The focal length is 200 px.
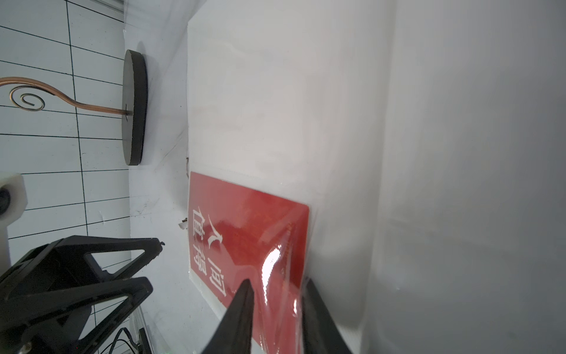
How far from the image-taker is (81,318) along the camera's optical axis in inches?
6.43

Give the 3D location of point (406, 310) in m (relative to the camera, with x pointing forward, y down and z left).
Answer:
(0.073, 0.046, -0.049)

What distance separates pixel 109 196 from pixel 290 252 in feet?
2.23

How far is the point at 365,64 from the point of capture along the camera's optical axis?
0.248ft

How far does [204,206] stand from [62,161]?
1.907 feet

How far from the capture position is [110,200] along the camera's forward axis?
0.58 meters

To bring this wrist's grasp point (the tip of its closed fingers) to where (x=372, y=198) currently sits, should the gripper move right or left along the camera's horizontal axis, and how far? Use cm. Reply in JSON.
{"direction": "right", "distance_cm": 3.8}

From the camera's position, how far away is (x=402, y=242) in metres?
0.07

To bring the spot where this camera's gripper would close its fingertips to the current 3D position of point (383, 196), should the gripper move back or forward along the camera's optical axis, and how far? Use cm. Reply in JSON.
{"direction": "back", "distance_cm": 2.0}

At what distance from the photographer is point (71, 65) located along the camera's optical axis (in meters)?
0.47

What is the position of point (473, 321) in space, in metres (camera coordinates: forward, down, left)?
(0.060, 0.041, -0.061)

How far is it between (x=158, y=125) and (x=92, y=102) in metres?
0.36

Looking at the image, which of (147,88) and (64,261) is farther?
(147,88)

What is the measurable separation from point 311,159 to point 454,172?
5.1 centimetres

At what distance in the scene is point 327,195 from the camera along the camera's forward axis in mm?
89

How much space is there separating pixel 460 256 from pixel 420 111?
4.4cm

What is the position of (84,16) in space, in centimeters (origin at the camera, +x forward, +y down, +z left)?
(46.6, -35.3, 45.0)

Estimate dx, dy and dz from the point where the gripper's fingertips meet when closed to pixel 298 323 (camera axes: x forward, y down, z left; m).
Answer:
(0.000, 0.015, -0.011)

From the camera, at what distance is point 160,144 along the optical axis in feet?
1.02

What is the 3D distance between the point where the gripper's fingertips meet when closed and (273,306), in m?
0.02

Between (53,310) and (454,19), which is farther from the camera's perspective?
(53,310)

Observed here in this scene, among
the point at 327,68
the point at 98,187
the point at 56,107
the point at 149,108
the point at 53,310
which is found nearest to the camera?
the point at 327,68

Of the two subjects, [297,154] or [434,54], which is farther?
[297,154]

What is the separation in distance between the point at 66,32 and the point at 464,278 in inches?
29.41

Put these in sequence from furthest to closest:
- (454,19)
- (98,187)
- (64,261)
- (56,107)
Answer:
(98,187), (56,107), (64,261), (454,19)

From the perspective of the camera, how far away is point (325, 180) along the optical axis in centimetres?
8.9

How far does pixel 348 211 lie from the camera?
8.5 cm
